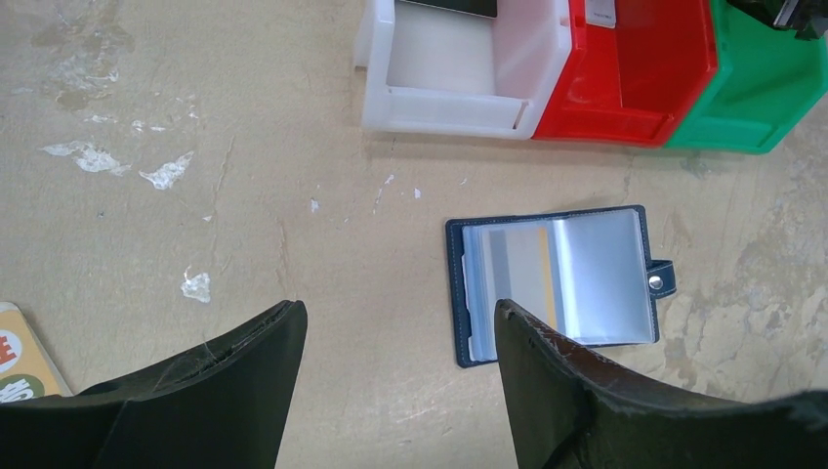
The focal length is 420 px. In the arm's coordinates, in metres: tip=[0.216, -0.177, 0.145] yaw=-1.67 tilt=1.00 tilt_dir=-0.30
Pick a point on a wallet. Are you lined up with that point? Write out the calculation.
Wallet: at (564, 263)
Spot straight below the gripper: (346, 304)
Offset right in the picture ~ 0.160 m
Offset up in the picture ~ 0.030 m
Picture right, in the arm's axes = (cos(yaw), sin(yaw)) = (cos(-1.67), sin(-1.67)) = (-0.099, -0.995)
Picture up, in the arm's axes = (-sin(yaw), cos(yaw)) = (0.995, -0.099)
Move = offset right * picture right + offset up * picture up = 0.160 * (-0.099, -0.995) + 0.030 * (0.995, -0.099) = (0.014, -0.162) m
Goal = tip + move = (0.216, -0.177) + (0.014, -0.162) = (0.230, -0.339) m
Distance to move = sqrt(0.014**2 + (-0.162)**2) = 0.163 m
Lined up (within 0.02 m)? 0.163 >= 0.02, so no
